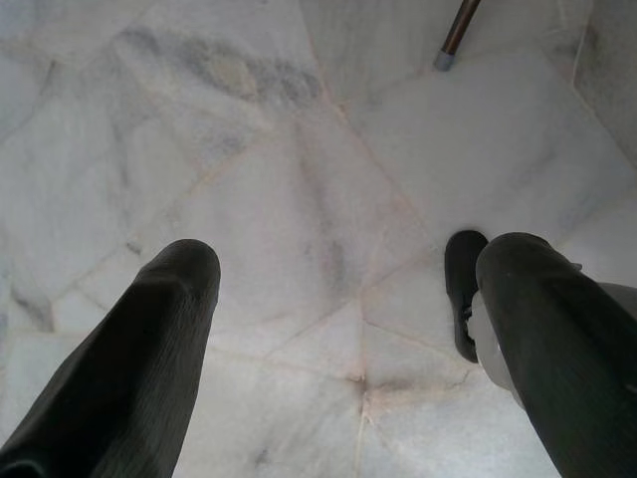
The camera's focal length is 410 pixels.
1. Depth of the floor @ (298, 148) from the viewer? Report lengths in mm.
641
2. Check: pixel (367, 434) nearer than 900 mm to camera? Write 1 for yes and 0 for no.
1
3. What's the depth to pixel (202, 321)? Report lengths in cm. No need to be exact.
8
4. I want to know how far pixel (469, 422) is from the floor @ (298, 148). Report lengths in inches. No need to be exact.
19
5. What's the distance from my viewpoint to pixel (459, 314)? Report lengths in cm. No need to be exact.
58
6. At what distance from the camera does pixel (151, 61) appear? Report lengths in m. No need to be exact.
0.68
